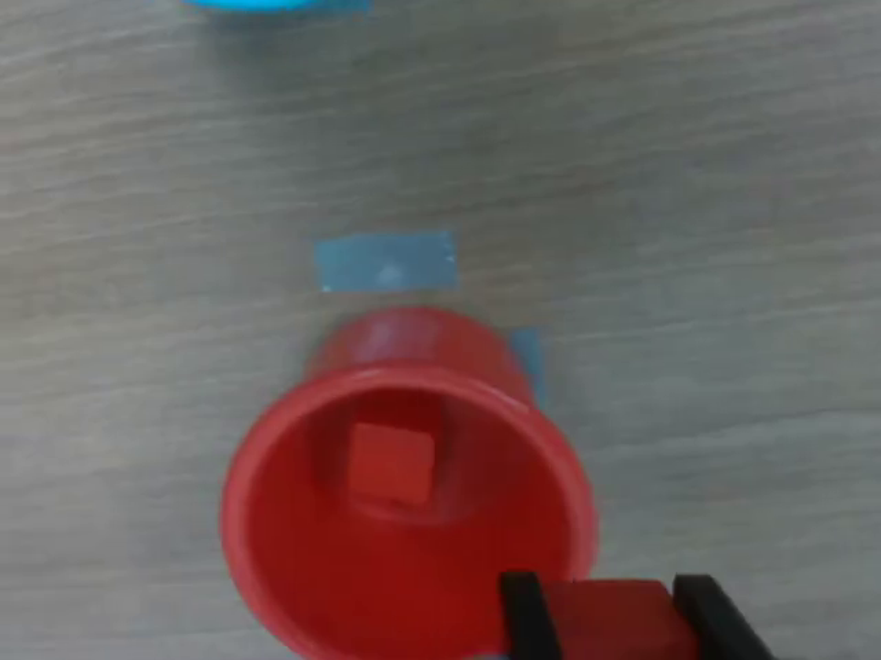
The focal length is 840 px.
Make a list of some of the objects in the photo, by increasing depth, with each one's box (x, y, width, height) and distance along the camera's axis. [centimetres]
- blue tape: [315, 231, 142, 61]; 26.6 cm
- blue tape: [508, 327, 38, 81]; 27.5 cm
- red cup: [222, 308, 375, 352]; 29.0 cm

